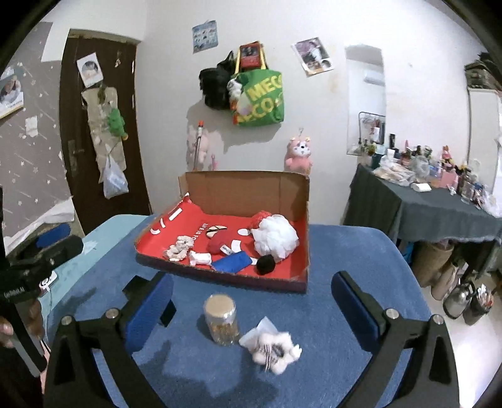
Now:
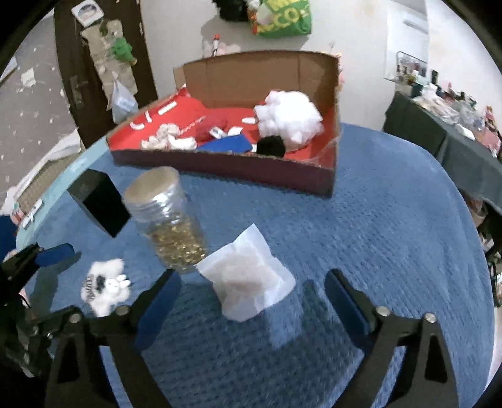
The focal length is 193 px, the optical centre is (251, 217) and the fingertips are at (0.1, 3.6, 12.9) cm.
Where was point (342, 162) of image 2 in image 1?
[312, 266]
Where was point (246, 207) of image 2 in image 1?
[256, 306]
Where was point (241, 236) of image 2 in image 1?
[259, 323]
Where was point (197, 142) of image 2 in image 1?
[211, 257]
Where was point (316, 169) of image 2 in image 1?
[296, 282]
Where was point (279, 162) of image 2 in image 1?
[275, 281]
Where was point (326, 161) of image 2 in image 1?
[302, 279]
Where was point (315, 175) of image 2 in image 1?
[296, 284]
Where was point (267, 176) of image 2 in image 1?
[267, 286]
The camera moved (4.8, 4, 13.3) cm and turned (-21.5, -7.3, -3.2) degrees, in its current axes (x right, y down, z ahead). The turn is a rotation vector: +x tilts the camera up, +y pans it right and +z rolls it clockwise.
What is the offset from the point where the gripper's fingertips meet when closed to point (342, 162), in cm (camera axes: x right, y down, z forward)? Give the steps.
In image 1: (312, 266)
Lens distortion: too large to triangulate
Estimated depth ≈ 23.0 cm
Right of the camera ≈ 12.2 cm
Down from the camera ≈ -7.4 cm
From the fingertips = (right, down, depth) - fingertips = (12.2, -7.4, 23.0) - (0.1, 3.6, 12.9) = (12.1, -11.0, 10.1) cm
Between the fingers? no
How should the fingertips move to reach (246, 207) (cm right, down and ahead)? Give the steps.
In image 1: (256, 306)
Lens distortion: small
Corrected for the turn = (256, 306) rotated by (21.5, 7.3, 3.2) degrees = (277, 229)
Shift in x = 277 - 246 = 31 px
Pixels from centre = 277 - 251 = 26 px
Depth = (focal length * move right - pixels from centre * move ahead) / shift = (193 * 4.8 - 26 * 13.3) / 31 = (926.4 - 345.8) / 31 = 580.6 / 31 = 18.7 cm
Right of the camera = (x - centre x) * depth / focal length = (246 - 251) * 18.7 / 193 = -0.5 cm
Down from the camera = (y - centre y) * depth / focal length = (207 - 217) * 18.7 / 193 = -1.0 cm
From the fingertips = (right, down, depth) - fingertips = (-0.5, -1.0, 18.7) - (0.1, 3.6, 12.9) = (-0.6, -4.6, 5.8) cm
Between the fingers? no
